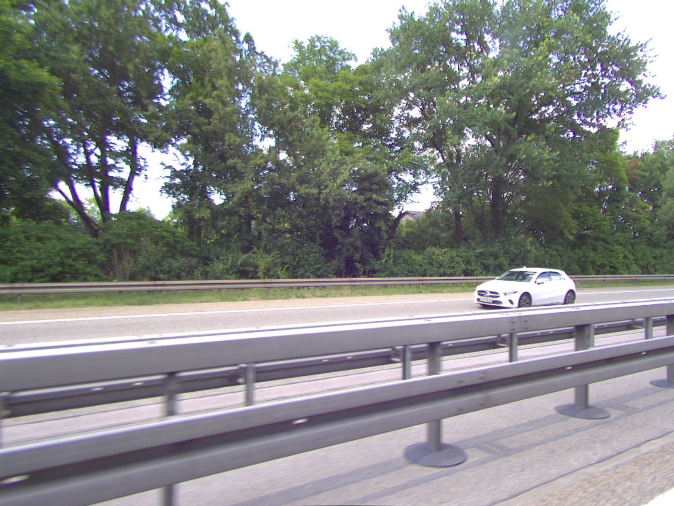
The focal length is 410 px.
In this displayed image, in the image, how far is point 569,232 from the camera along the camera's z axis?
30.4 metres

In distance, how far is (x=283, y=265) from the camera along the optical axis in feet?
57.8

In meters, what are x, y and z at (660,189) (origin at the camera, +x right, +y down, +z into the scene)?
(29.02, -5.44, 36.36)

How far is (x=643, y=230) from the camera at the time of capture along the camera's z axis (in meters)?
39.0

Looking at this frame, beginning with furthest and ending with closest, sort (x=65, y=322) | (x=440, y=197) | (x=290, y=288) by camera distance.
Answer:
(x=440, y=197)
(x=290, y=288)
(x=65, y=322)

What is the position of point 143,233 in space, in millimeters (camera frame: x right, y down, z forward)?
(-8805, -843, 19225)

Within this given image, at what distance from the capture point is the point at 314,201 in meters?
20.5

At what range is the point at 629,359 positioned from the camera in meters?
4.15

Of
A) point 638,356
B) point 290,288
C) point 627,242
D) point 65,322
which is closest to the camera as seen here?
point 638,356

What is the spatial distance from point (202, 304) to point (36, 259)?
21.4 ft

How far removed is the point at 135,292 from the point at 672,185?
42961mm

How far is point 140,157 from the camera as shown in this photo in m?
19.8

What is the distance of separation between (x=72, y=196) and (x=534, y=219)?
3437 centimetres

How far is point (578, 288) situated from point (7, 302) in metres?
19.4

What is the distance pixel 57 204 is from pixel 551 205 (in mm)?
30538

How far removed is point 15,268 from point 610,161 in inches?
1466

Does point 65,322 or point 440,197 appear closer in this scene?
point 65,322

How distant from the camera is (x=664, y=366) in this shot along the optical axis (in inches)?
204

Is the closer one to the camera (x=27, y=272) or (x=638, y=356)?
(x=638, y=356)

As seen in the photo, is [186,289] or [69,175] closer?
[186,289]

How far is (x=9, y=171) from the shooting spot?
583 inches

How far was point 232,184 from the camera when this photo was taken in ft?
64.0

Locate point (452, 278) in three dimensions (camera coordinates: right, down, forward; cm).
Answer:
(609, 127, 2171)
